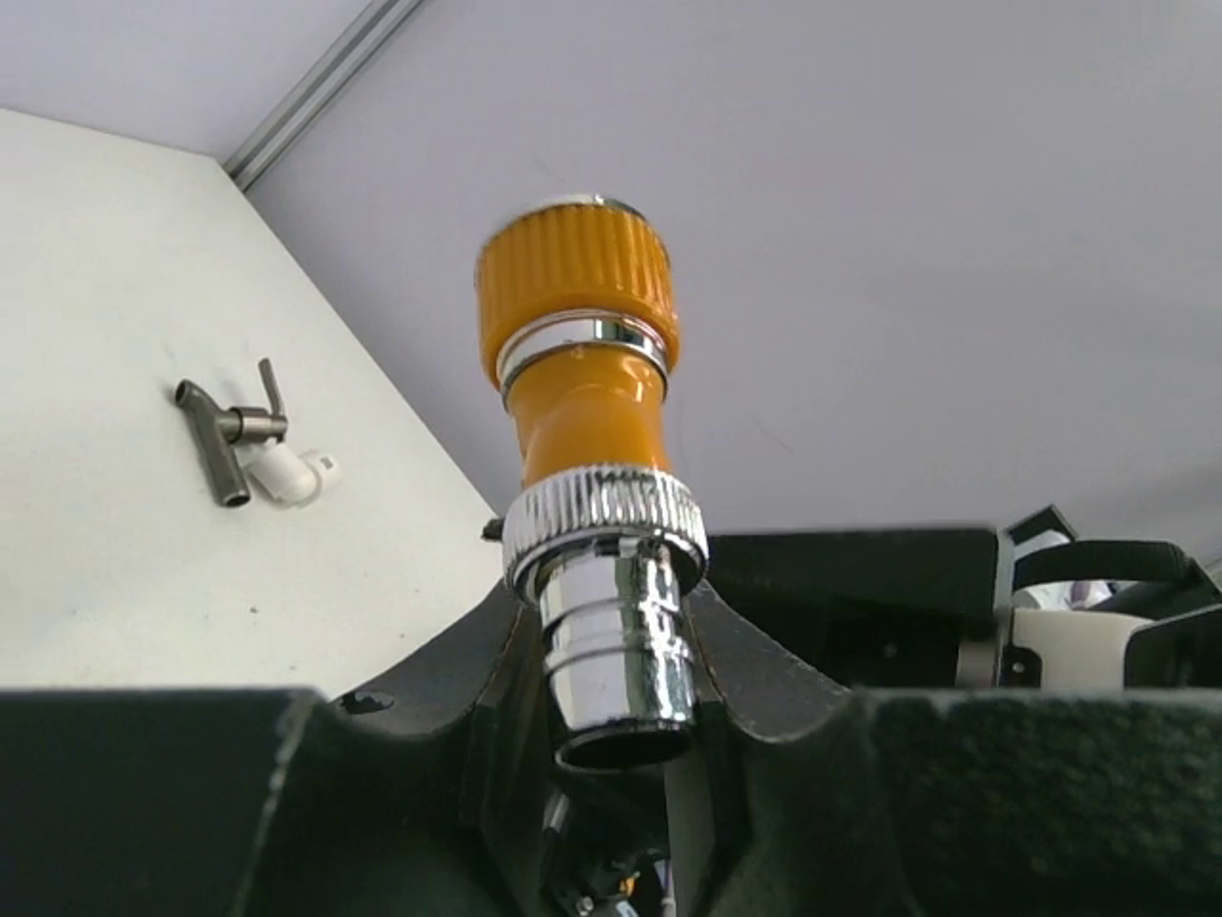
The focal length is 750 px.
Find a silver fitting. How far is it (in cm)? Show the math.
Location: (604, 545)
Endpoints: (594, 467), (632, 767)
Size in pixels = √((632 - 594)² + (767 - 467)²) = 302 px
Physical size ≈ 4.0 cm
Depth = focal length × physical size / size in pixels = 750 × 4.0 / 302 = 9.9 cm
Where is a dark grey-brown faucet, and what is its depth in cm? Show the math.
Location: (218, 428)
Endpoints: (199, 447), (286, 419)
Size in pixels = √((286 - 199)² + (447 - 419)²) = 91 px
Physical size ≈ 7.1 cm
Depth = focal length × physical size / size in pixels = 750 × 7.1 / 91 = 58.5 cm
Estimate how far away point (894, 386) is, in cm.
80.2
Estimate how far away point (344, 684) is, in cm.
52.8
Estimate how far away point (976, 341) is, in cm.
77.6
